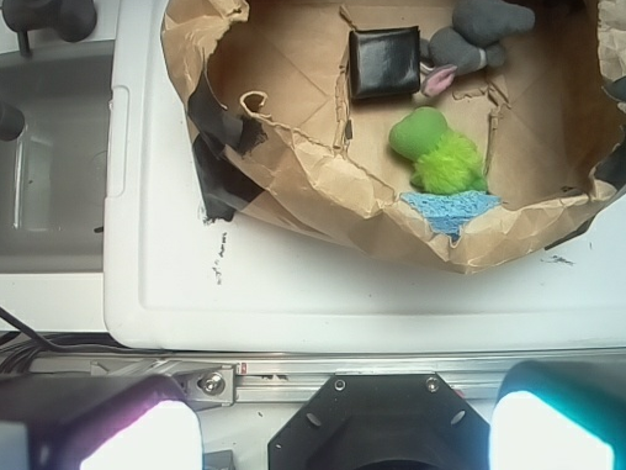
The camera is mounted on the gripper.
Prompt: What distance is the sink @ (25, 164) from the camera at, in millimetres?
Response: Maybe 327 millimetres.

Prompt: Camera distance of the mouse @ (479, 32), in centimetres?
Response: Roughly 25.4 centimetres.

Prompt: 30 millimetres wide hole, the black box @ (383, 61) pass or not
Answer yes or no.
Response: No.

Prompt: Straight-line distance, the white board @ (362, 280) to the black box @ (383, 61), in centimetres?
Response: Estimated: 14.9 centimetres.

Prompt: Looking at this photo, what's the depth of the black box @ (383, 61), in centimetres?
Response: That's 26.8 centimetres.

